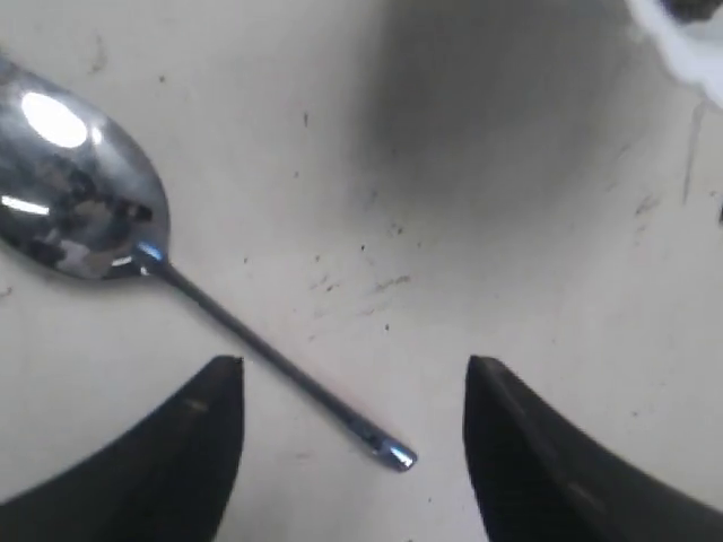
What's the straight distance from the spoon at <85, 216> over to the spot at pixel <626, 43> in millimeters? Digits only.
Answer:
179
What's the straight distance from the spot at pixel <632, 438> over to the spot at pixel <635, 110> in millimeters? Digits only.
Answer:
187
What's the straight distance from the spot at pixel <327, 355> over to the spot at pixel <365, 71> in millimeters? Digits only.
Answer:
96
What's the straight distance from the spot at pixel <459, 142> over to the spot at pixel <111, 66> in millimeters? Digits only.
Answer:
102
Checking: how far is the spoon at <85, 216> from my camera right now in millimeters? Digits only.
Answer:
142
